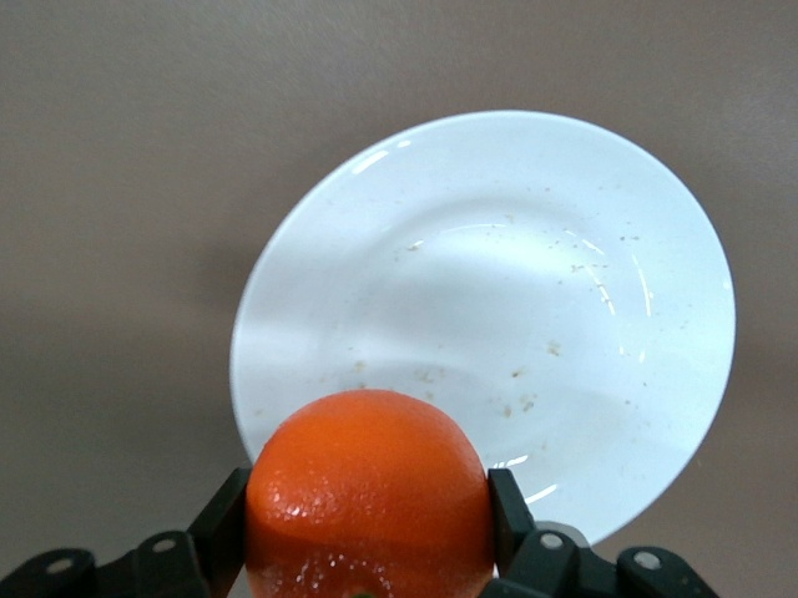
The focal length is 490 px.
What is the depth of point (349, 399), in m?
0.145
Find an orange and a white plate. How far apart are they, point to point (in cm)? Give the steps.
Orange: at (369, 497), depth ≈ 11.7 cm
White plate: at (508, 268), depth ≈ 23.0 cm
Gap in the image plane ≈ 8.6 cm
Depth gap = 23.0 - 11.7 = 11.3 cm
Straight-line distance = √(gap in the image plane² + depth gap²) = √(8.6² + 11.3²) = 14.2 cm
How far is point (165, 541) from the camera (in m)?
0.110
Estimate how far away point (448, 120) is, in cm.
17.9
